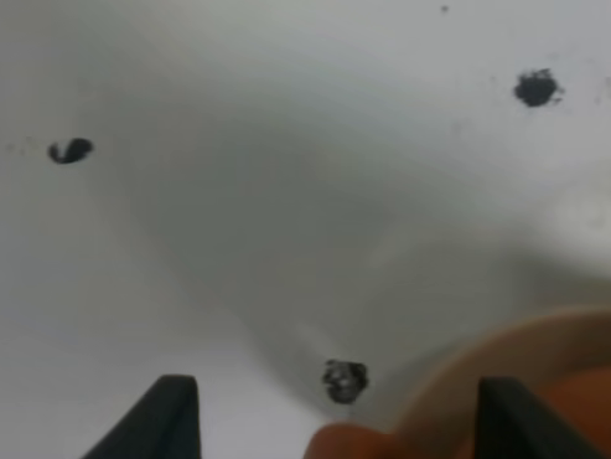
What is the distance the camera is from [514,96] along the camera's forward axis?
0.166 metres

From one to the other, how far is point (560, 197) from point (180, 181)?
8.3 centimetres

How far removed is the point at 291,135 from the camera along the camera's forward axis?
0.539ft

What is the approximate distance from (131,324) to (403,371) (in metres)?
0.059

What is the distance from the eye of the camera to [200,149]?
0.164m

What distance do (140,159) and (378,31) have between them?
59 millimetres

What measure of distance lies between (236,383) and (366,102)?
67 mm

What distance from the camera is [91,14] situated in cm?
16.3

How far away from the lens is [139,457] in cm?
8.8

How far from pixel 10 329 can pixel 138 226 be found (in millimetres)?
34

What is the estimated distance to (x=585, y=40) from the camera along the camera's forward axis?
6.53 inches

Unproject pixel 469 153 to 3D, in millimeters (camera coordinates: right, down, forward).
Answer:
(36, -17, 165)

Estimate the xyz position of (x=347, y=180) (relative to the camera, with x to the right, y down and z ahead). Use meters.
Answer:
(0.009, -0.011, 0.164)

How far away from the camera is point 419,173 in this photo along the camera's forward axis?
0.165 meters

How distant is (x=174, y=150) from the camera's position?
0.164 metres

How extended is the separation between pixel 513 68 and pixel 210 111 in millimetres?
67

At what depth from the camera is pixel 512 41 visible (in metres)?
0.165

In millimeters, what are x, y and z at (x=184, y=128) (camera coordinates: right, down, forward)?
(-26, -22, 164)
